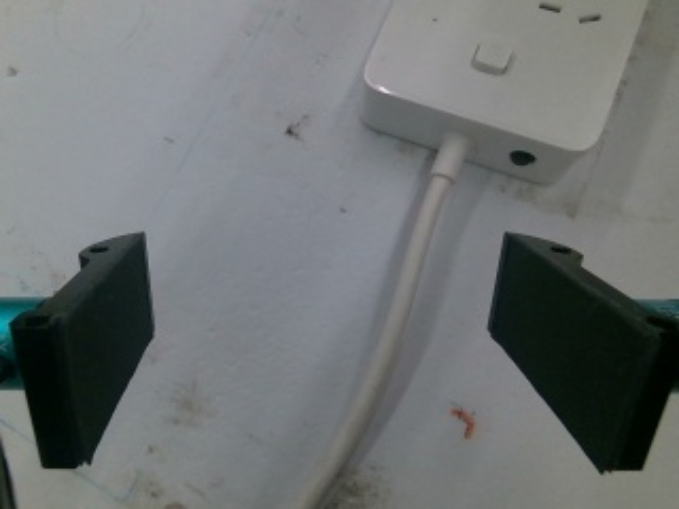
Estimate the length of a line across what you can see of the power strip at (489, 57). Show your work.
Actual span ≈ 8.5 cm
Edge pixels: (385, 22), (612, 99)
Apparent span = √((612 - 385)² + (99 - 22)²) = 240 px
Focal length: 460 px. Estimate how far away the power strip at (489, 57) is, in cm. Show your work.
Distance = focal length × actual span / apparent span = 460 × 8.5 / 240 = 16.3 cm
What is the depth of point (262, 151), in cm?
20.4
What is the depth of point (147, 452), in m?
0.177
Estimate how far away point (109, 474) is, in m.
0.176
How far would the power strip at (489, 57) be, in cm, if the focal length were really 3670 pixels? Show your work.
Distance = focal length × actual span / apparent span = 3670 × 8.5 / 240 = 130.0 cm
